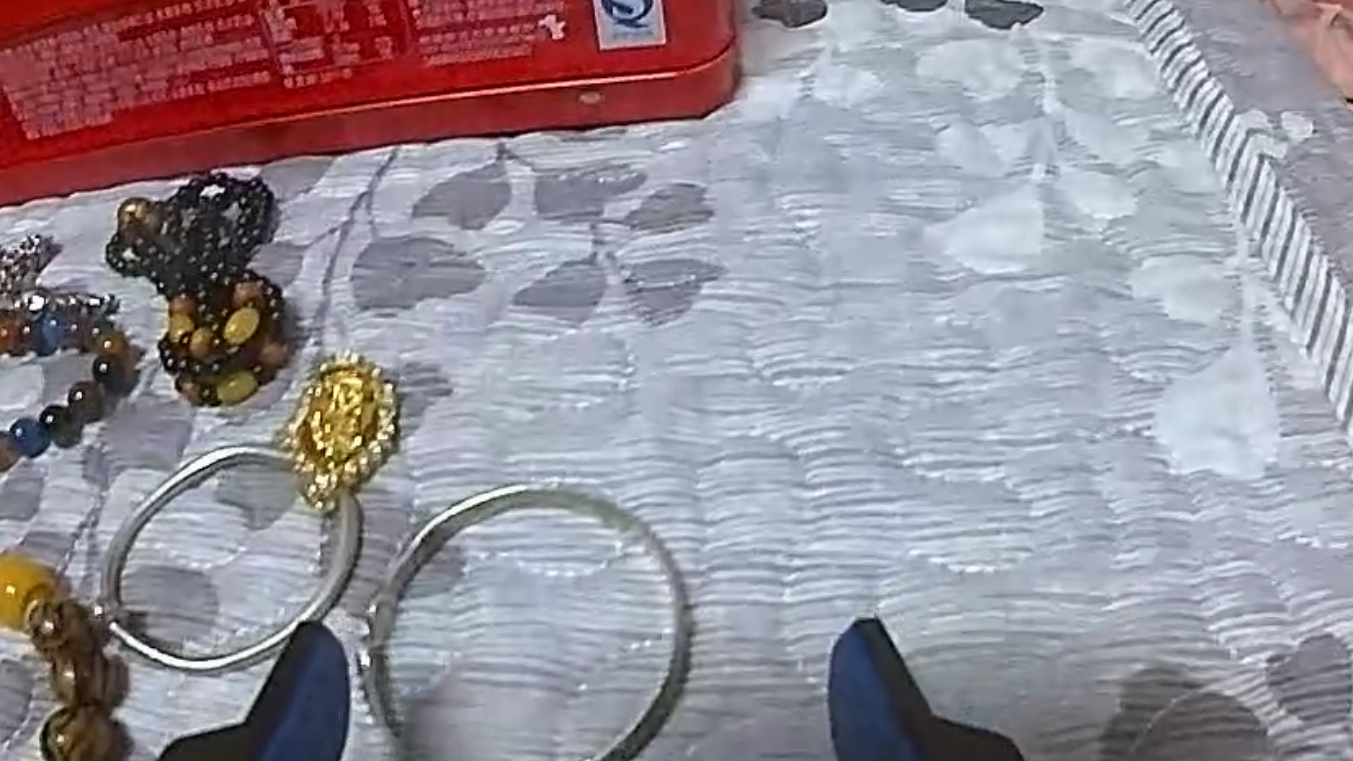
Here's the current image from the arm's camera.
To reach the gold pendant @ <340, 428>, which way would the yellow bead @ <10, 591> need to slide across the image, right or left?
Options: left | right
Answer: right
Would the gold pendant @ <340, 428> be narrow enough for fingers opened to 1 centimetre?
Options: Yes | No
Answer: No
